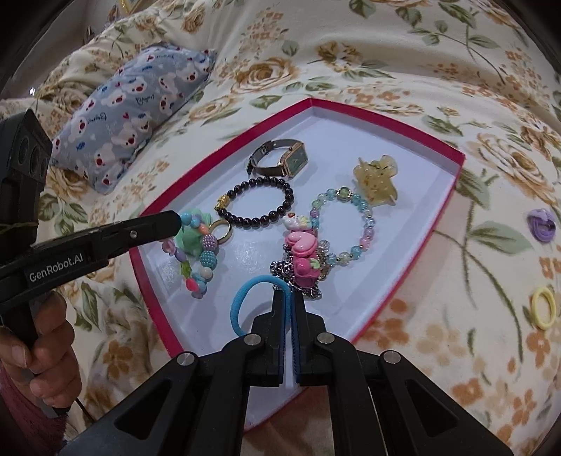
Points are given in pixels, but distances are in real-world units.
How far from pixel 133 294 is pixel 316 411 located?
0.711 ft

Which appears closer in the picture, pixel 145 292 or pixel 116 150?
pixel 145 292

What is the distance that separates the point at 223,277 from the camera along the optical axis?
0.16m

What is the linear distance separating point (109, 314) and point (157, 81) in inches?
23.70

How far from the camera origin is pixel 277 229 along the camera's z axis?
0.565 feet

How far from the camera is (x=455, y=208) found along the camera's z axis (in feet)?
0.48

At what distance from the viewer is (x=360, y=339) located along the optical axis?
113 millimetres

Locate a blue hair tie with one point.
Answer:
(234, 305)

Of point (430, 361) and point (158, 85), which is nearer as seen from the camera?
point (430, 361)

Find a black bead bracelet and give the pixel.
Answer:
(288, 191)

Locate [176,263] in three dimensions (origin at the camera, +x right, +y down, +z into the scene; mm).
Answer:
(-98, 21, 176)

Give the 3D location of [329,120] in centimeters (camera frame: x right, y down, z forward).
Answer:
(5.9, -15.8, 25.0)

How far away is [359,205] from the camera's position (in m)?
0.17

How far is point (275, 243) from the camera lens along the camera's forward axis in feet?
0.54

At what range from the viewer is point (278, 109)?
33.2 cm

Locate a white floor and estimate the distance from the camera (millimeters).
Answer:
(245, 255), 165 millimeters

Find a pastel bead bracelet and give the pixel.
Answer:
[368, 218]

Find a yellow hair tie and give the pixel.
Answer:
[543,309]

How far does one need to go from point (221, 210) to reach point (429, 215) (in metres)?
0.18

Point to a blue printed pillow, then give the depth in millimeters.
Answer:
(133, 116), 388 millimeters

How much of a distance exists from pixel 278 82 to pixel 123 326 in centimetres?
52.1

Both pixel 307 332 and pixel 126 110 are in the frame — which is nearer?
pixel 307 332

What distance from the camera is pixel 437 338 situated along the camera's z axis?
97 mm
